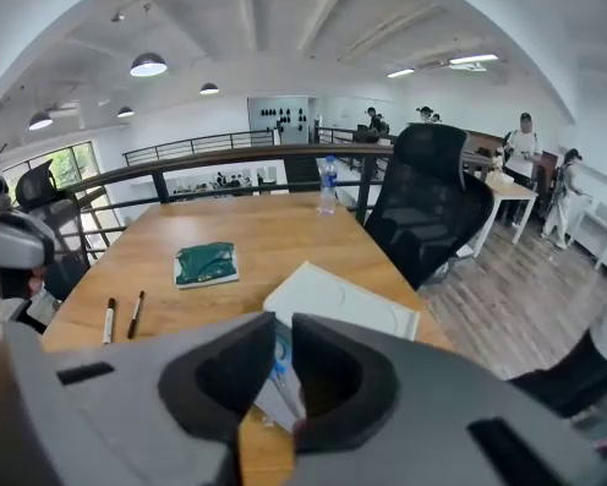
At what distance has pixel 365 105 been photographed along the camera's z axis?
4680mm

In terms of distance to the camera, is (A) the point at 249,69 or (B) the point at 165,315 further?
(A) the point at 249,69

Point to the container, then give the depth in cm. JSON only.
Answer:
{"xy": [339, 301], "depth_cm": 34.4}

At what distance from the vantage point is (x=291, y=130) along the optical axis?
5.190 metres

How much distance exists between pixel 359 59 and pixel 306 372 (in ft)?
21.260

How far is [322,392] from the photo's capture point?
3.39 inches

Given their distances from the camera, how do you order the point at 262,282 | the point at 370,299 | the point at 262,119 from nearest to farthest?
the point at 370,299, the point at 262,282, the point at 262,119

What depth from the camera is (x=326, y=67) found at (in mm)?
3762

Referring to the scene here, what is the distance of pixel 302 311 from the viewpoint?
12.69 inches

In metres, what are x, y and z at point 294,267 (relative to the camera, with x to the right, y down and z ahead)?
(-0.026, 0.069, 0.517)

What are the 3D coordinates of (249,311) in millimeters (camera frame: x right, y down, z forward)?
(-120, 157, 396)

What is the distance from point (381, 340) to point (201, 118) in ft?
20.083

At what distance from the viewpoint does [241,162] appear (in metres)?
0.925

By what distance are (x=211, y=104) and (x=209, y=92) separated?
457 millimetres

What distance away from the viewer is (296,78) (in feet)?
12.787

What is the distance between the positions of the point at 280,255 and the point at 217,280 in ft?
0.659

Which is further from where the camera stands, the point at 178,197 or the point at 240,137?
the point at 240,137

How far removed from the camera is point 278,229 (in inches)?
26.38
